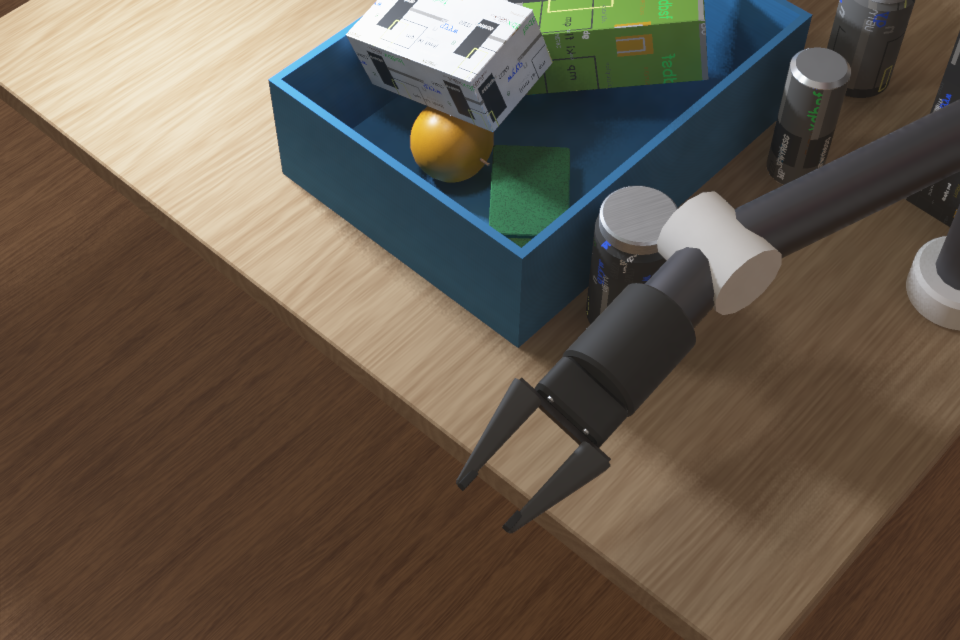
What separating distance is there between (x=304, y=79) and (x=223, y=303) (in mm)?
1006

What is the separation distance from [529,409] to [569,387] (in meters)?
0.033

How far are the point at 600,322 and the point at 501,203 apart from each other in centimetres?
26.9

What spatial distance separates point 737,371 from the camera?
3.935 feet

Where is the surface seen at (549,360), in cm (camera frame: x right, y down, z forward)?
(5.9, 3.5, 120.5)

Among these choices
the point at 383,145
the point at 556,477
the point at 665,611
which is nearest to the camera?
the point at 556,477

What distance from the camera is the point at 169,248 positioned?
2.291 m

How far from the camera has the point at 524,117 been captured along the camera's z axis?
4.524 feet

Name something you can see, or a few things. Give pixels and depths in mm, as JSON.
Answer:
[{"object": "sponge", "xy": [528, 189], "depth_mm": 1275}, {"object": "box", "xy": [453, 54], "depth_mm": 1203}]

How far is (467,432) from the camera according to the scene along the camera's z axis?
3.807ft

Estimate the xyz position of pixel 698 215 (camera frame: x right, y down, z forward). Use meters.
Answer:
(0.165, -0.079, 1.062)

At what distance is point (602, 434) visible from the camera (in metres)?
1.003

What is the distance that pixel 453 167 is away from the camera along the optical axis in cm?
127.9

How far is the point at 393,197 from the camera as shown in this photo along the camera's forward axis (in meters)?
1.208

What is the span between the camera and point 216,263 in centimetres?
129.1

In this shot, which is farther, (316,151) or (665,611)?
(316,151)

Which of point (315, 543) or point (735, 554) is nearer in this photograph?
point (735, 554)

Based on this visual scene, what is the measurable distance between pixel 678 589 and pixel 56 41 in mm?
849
